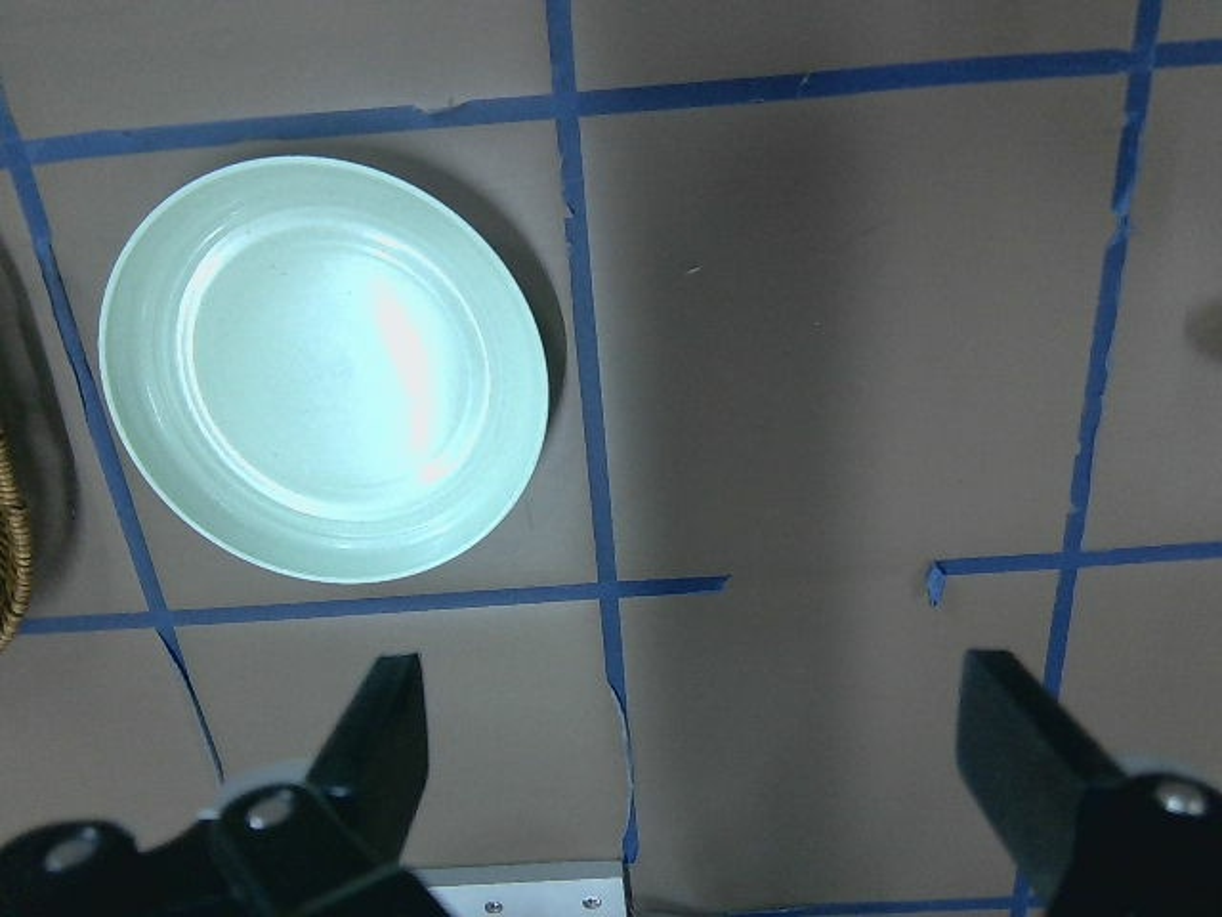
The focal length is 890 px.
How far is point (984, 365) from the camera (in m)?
0.415
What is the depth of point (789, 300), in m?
0.404
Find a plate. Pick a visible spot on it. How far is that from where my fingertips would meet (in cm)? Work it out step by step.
Where the fingertips would meet: pixel (689, 672), depth: about 15.9 cm
Plate: pixel (325, 371), depth: about 41.2 cm
Ahead = object depth - fingertip depth = 41.2 - 15.9 = 25.3 cm
Right of the fingertips: about -15.0 cm
Down from the fingertips: about -7.7 cm
Distance = sqrt(ahead^2 + right^2 + down^2) = sqrt(25.3^2 + (-15.0)^2 + (-7.7)^2) = 30.4 cm
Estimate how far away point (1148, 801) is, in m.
0.100
